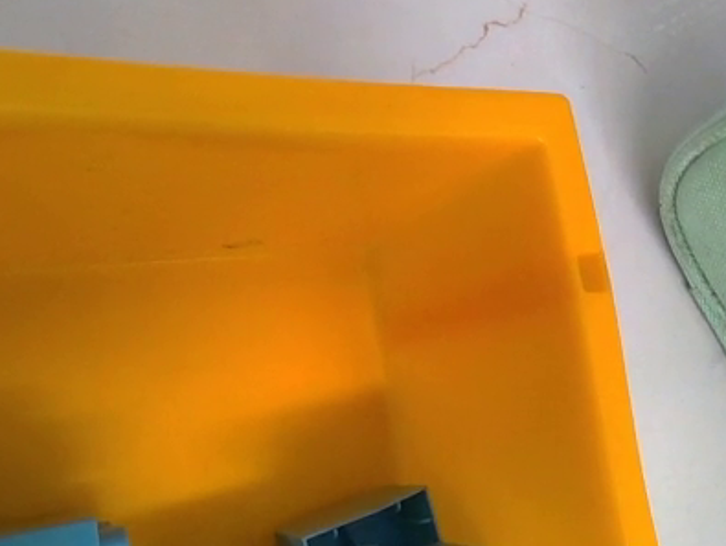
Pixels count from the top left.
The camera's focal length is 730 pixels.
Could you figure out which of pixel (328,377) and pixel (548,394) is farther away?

Pixel (328,377).

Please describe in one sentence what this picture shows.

The picture shows part of a yellow-orange plastic bin on a pale surface, with blue plastic pieces partly visible inside it and the edge of a light green item to its right.

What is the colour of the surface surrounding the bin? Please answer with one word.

White

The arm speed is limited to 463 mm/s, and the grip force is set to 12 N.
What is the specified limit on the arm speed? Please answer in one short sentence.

The arm speed is limited to 463 mm/s.

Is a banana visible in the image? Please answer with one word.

No

